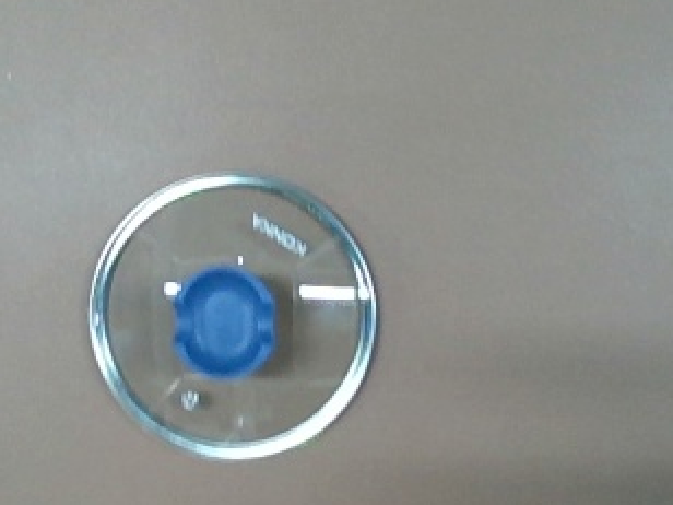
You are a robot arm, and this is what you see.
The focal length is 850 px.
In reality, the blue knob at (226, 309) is 5 centimeters wide.
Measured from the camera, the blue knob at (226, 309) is 46 centimeters away.
